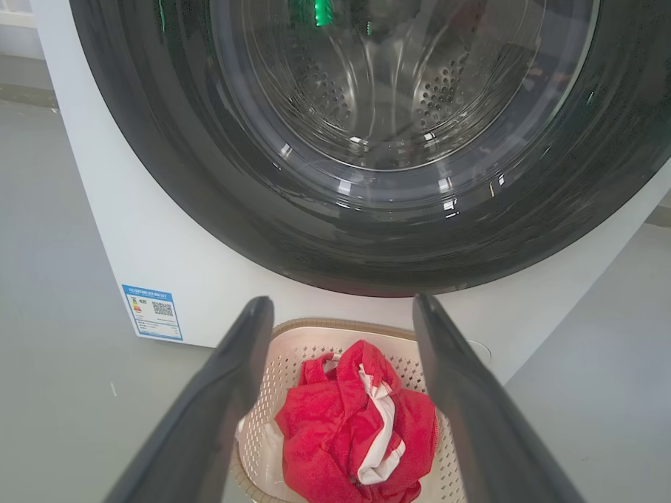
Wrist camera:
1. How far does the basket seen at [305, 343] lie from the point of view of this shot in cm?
51.9
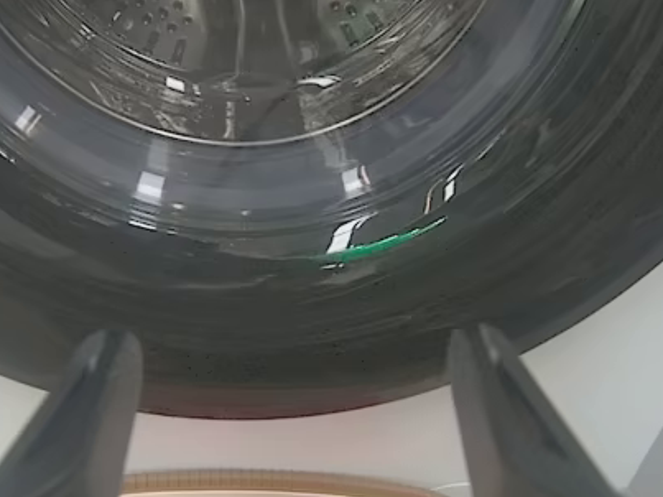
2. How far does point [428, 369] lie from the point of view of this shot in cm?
42.3
